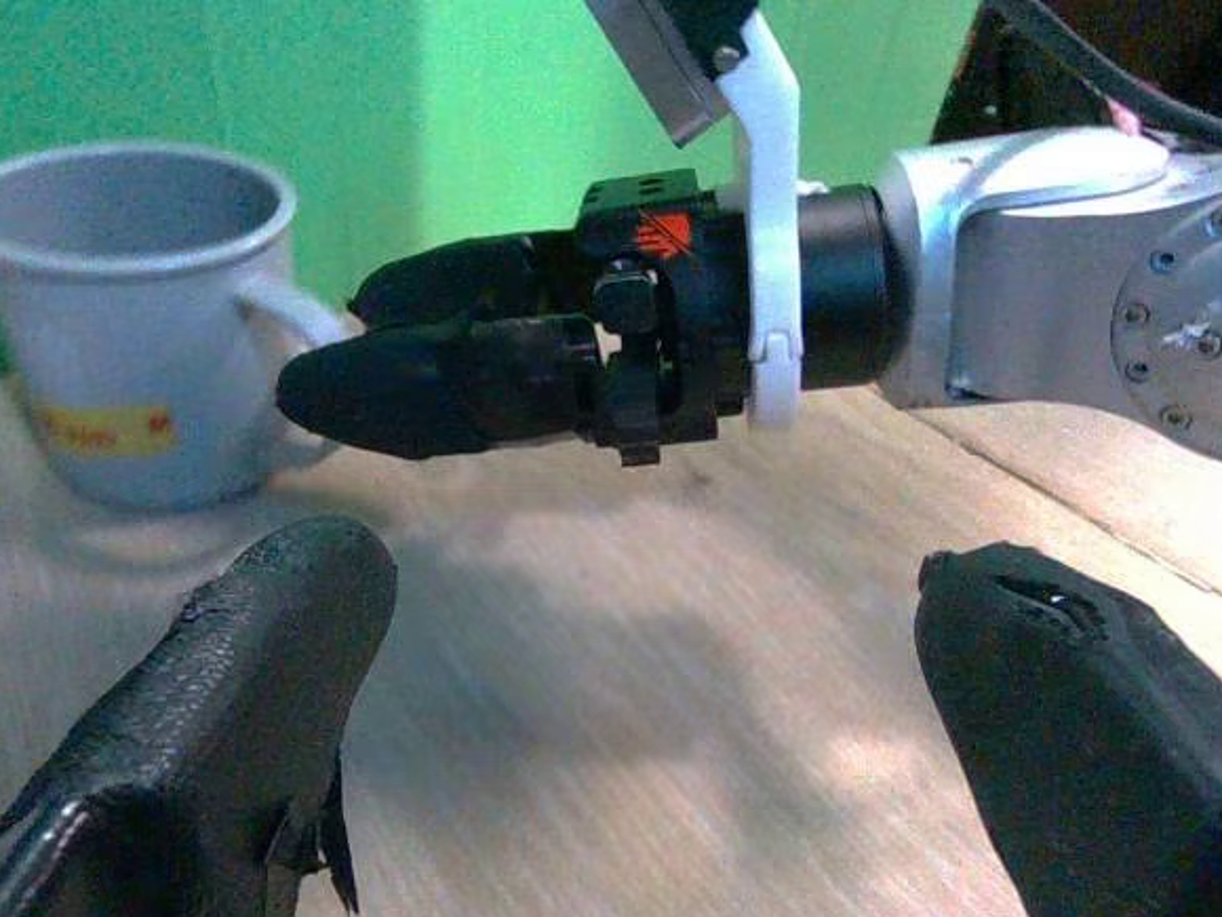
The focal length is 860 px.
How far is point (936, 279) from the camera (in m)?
0.180
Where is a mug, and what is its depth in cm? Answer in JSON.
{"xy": [119, 317], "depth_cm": 20.1}
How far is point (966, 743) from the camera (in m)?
0.090
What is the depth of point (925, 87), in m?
0.499
